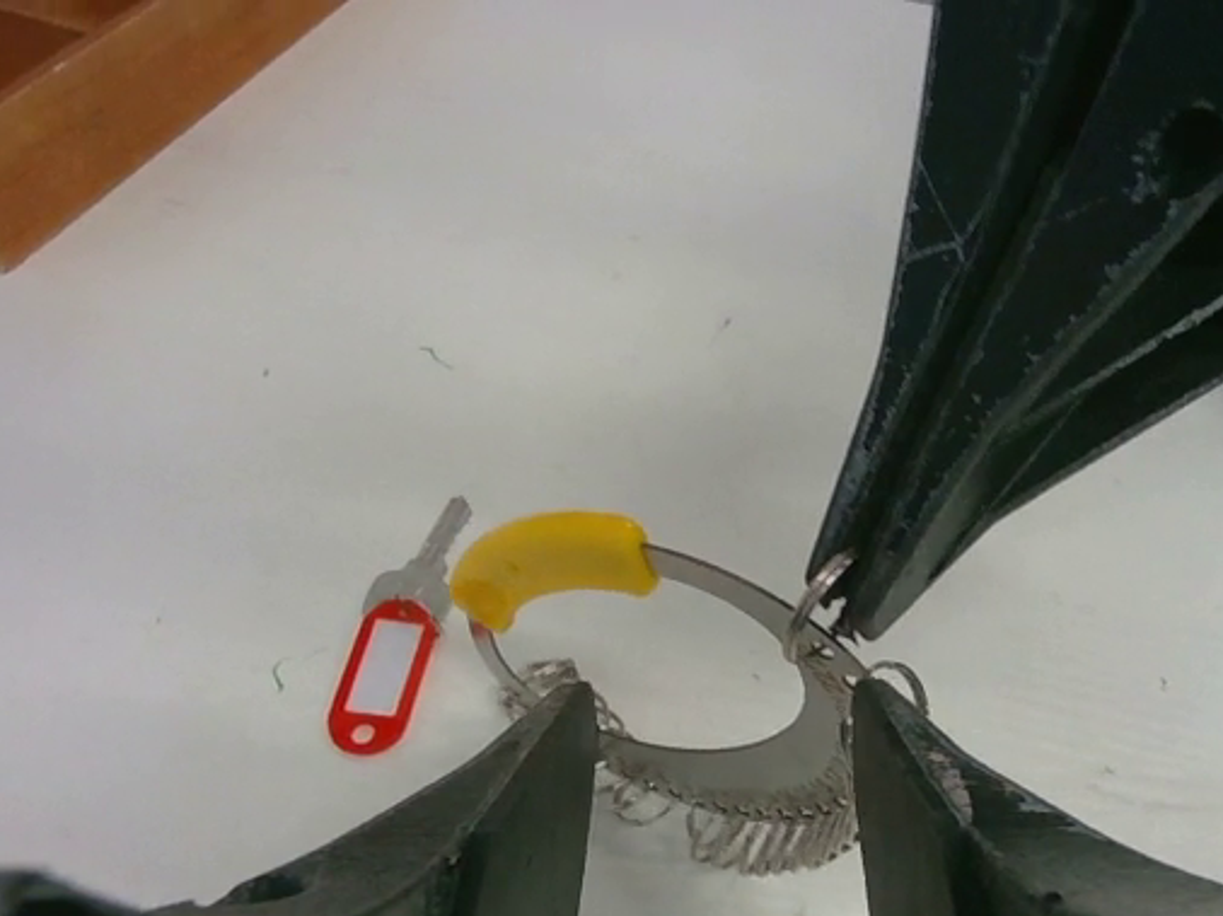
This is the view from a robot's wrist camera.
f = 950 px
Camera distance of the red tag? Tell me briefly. 27.4 cm, roughly.
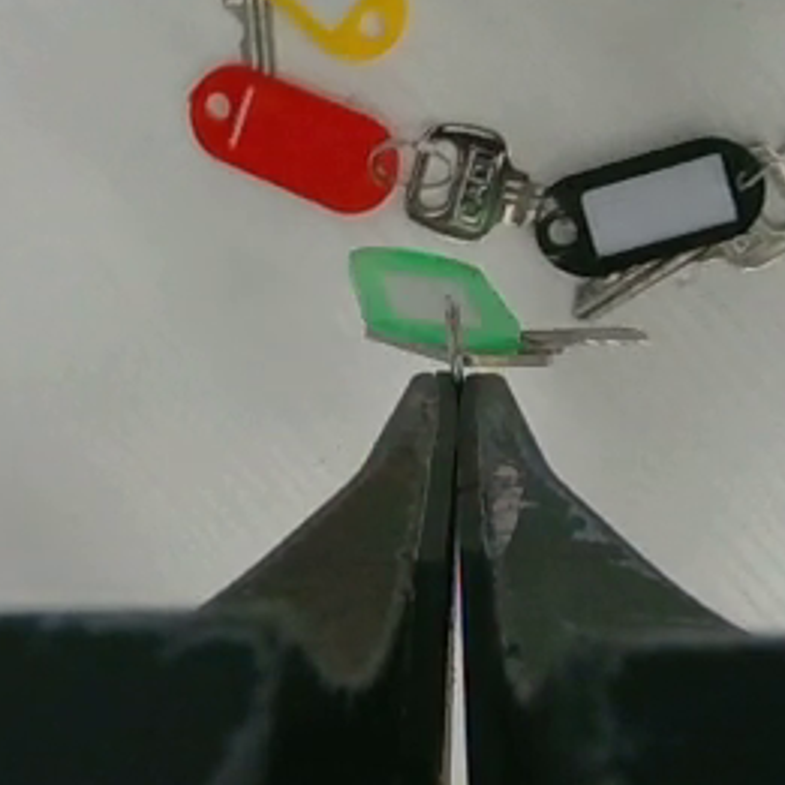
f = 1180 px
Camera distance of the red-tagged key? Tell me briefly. 25.1 cm, roughly.
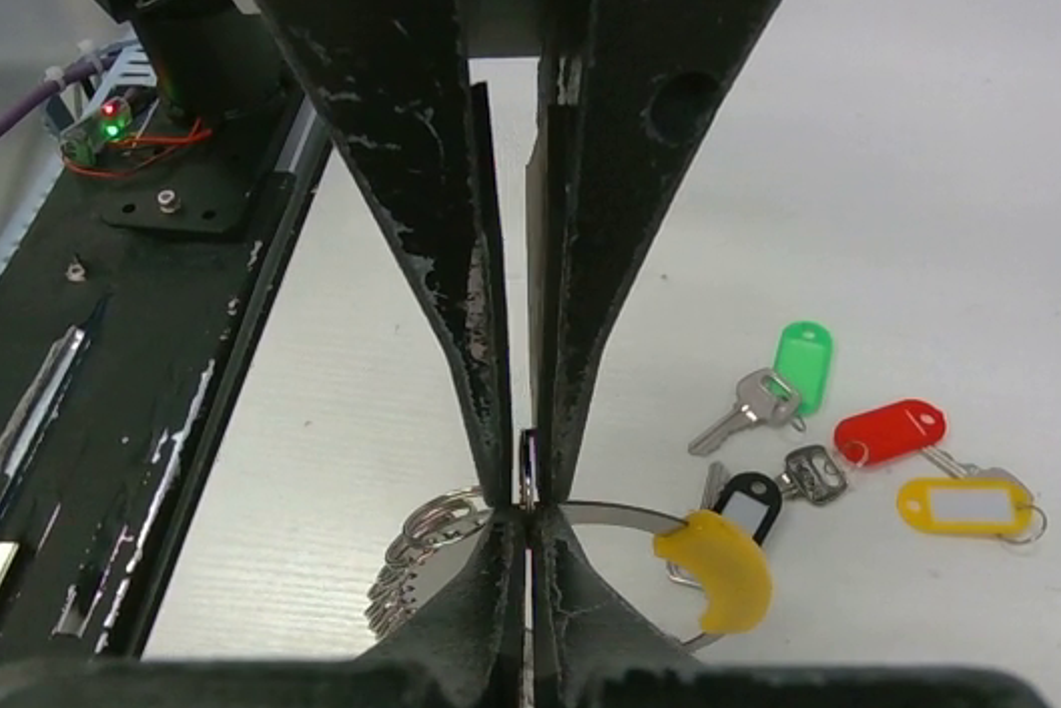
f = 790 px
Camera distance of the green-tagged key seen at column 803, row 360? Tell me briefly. 33.0 cm, roughly.
